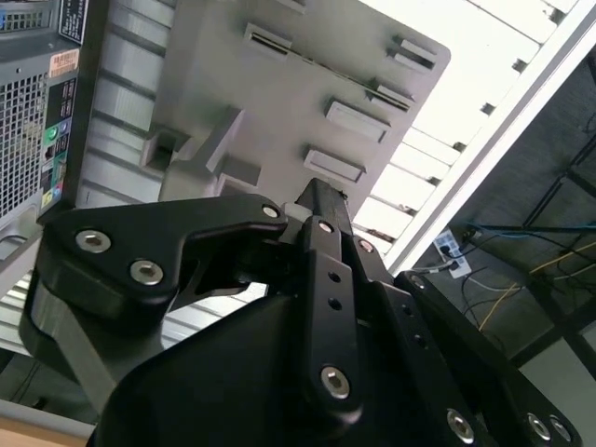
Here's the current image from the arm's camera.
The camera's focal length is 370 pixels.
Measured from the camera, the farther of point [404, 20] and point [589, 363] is point [589, 363].
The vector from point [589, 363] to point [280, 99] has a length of one thousand two hundred fifty-two millimetres.
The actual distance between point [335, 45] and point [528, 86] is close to one hundred seventy-one millimetres.
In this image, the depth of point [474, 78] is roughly three hundred fourteen millimetres.
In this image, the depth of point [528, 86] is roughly three hundred fifteen millimetres.
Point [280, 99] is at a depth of three hundred twenty-one millimetres.
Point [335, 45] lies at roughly two hundred ninety-six millimetres from the camera.
